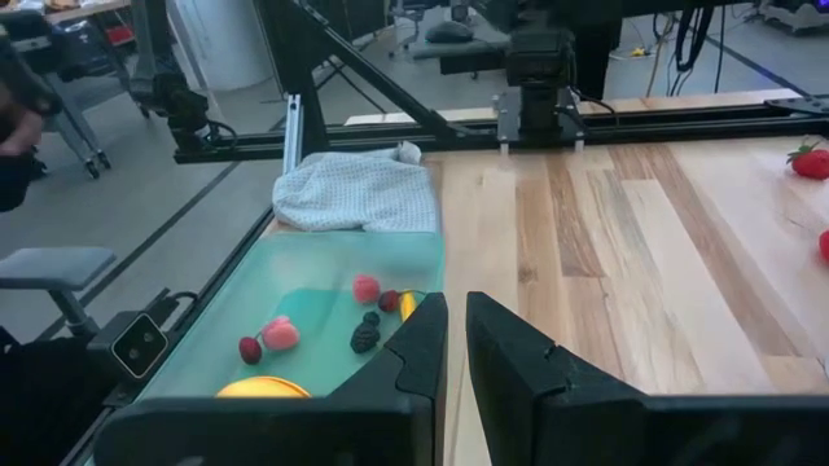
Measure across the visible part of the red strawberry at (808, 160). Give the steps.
Real span ~ 3.8 cm
Opposite edges: (808, 145), (808, 177)
Span in pixels = 177 - 145 = 32 px
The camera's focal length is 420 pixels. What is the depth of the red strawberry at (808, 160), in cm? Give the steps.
Distance from the camera = focal length * real span / span in pixels = 420 * 3.8 / 32 = 49.9 cm
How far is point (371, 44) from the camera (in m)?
4.821
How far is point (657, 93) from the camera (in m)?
1.503
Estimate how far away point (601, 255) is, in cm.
43.0
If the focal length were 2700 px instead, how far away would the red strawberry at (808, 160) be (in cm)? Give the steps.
Distance from the camera = focal length * real span / span in pixels = 2700 * 3.8 / 32 = 320.6 cm
